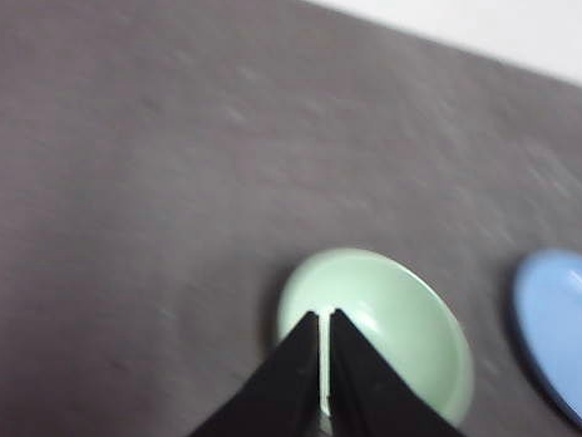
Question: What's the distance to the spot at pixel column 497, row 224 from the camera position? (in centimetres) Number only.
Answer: 59.6

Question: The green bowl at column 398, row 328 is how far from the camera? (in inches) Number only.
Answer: 16.9

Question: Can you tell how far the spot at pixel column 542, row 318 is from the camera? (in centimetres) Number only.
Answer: 52.3

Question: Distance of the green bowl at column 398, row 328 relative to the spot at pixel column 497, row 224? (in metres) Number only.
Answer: 0.230

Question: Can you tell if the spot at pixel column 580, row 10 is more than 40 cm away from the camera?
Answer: yep

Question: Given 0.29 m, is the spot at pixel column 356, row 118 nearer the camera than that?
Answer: nope

